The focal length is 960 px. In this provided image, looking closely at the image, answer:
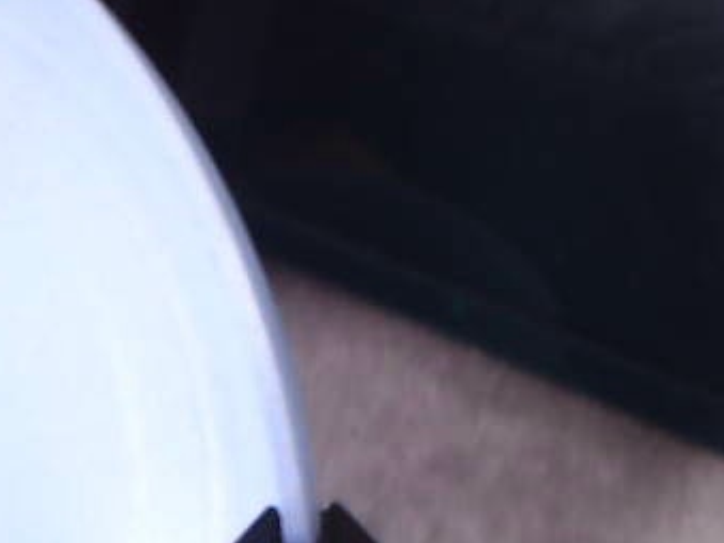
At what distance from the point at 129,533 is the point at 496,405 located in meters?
0.090

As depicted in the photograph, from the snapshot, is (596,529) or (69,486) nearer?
(69,486)

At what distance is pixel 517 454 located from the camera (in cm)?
21.3

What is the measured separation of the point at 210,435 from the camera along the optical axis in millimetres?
151

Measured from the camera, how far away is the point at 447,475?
0.715ft

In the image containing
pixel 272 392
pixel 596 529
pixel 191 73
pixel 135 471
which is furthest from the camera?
pixel 191 73

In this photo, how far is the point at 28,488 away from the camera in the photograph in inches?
6.73

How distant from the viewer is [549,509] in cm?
20.9

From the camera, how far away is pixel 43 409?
0.169 metres

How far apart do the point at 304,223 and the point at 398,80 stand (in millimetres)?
41

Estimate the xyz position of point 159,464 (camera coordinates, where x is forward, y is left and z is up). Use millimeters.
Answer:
(158, 34, -32)

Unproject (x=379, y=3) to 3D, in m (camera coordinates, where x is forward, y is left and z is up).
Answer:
(0.234, -0.004, 0.064)

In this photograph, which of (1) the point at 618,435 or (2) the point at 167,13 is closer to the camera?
(1) the point at 618,435

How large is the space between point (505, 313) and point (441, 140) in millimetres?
43

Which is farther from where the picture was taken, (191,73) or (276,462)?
(191,73)

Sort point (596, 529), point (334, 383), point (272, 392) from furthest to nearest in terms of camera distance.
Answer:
point (334, 383), point (596, 529), point (272, 392)

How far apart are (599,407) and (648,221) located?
4.1 centimetres

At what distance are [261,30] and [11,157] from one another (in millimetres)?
96

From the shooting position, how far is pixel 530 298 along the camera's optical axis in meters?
0.213

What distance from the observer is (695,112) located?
0.674 ft

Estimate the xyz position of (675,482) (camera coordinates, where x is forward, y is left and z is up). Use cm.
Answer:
(20.2, -6.4, -4.3)

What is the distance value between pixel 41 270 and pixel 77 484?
3.8 centimetres

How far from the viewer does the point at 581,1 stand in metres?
0.216
